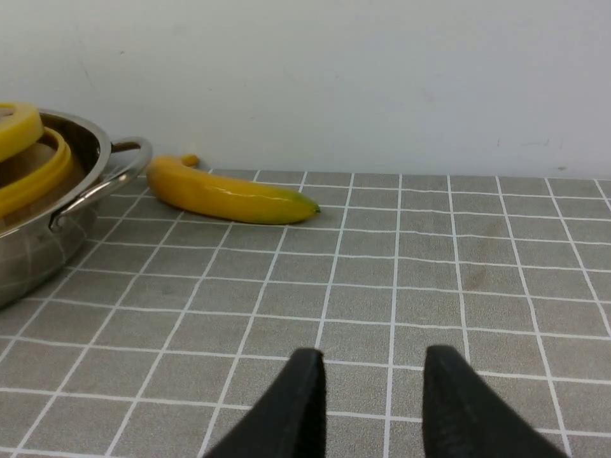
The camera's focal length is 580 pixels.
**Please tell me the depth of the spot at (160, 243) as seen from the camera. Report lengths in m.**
about 0.449m

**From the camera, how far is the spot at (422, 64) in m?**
about 0.489m

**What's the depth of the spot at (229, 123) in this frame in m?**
about 0.545m

